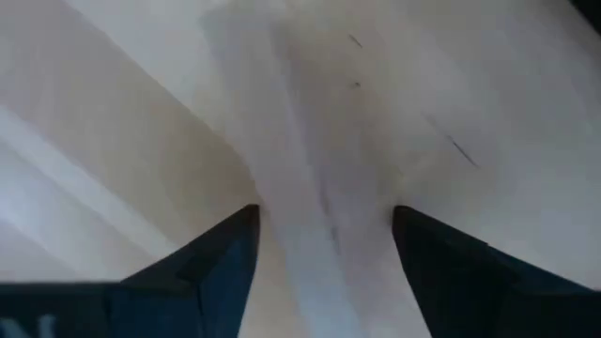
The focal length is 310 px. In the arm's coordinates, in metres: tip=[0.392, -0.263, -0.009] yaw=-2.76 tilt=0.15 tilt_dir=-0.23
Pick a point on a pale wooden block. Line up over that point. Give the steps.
Pale wooden block: at (302, 161)
Spot straight below the gripper: (329, 221)
Error right in the picture ≈ -0.009 m
Error up in the picture ≈ 0.022 m
Picture right, in the arm's axes = (cos(yaw), sin(yaw)) = (cos(-2.76), sin(-2.76)) = (-0.928, -0.372)
Picture up, in the arm's axes = (-sin(yaw), cos(yaw)) = (0.372, -0.928)
Move = error right * picture right + error up * picture up = -0.009 * (-0.928, -0.372) + 0.022 * (0.372, -0.928) = (0.017, -0.017) m
New position = tip + move = (0.392, -0.263) + (0.017, -0.017) = (0.409, -0.280) m
Length of the move = sqrt(0.017^2 + (-0.017)^2) = 0.024 m
Lined up before the move (within 0.02 m)? 0.024 >= 0.02, so no
